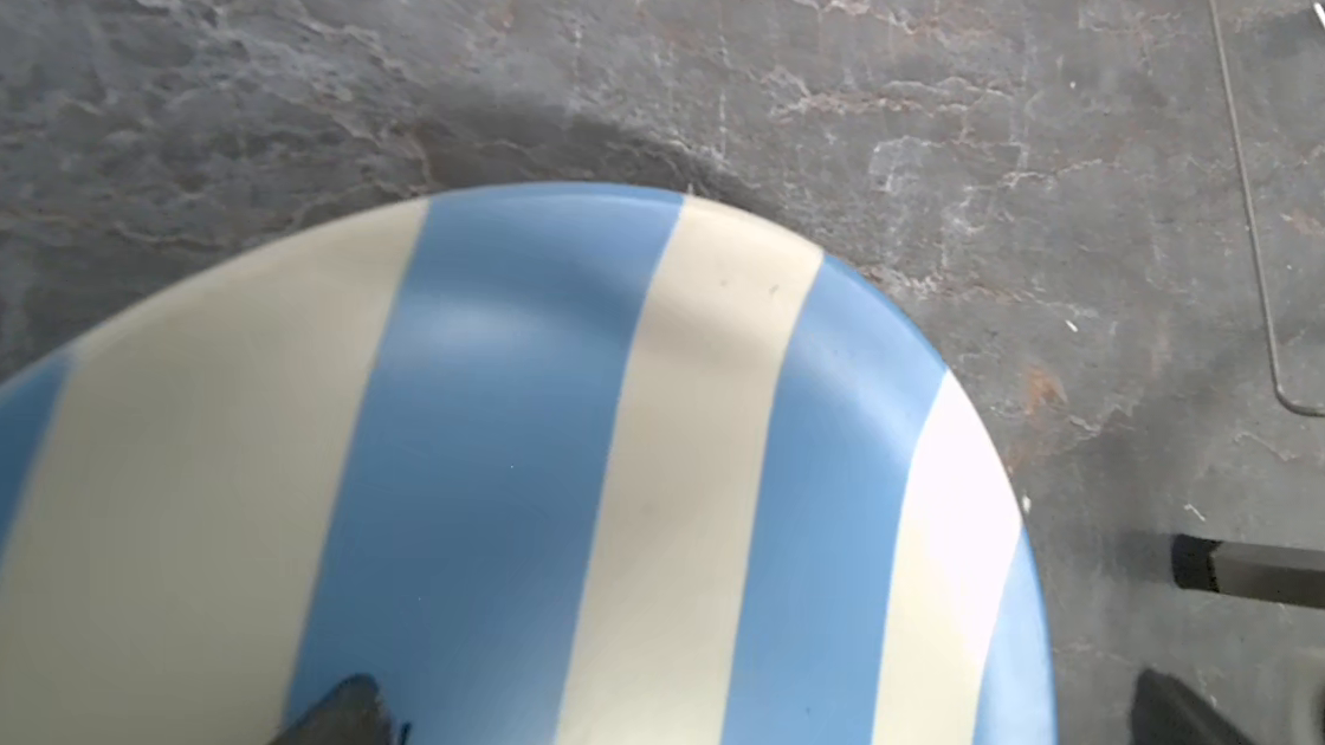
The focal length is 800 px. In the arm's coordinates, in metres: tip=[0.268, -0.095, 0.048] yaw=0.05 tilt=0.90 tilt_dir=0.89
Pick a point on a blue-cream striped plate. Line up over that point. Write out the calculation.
Blue-cream striped plate: pixel (547, 455)
Spot straight below the gripper: (593, 640)
Gap right in the image ≈ -0.009 m
Gap up in the image ≈ 0.027 m
Image right, in the arm's axes = (cos(yaw), sin(yaw)) = (cos(0.05), sin(0.05)) = (0.999, 0.050)
Image up, in the arm's axes = (-sin(yaw), cos(yaw)) = (-0.050, 0.999)
Move = gap right * image right + gap up * image up = -0.009 * (0.999, 0.050) + 0.027 * (-0.050, 0.999) = (-0.010, 0.027) m
Goal = tip + move = (0.268, -0.095) + (-0.010, 0.027) = (0.258, -0.068) m
Length of the move = sqrt((-0.010)^2 + 0.027^2) = 0.029 m
Lined up before the move (within 0.02 m)? 0.029 >= 0.02, so no
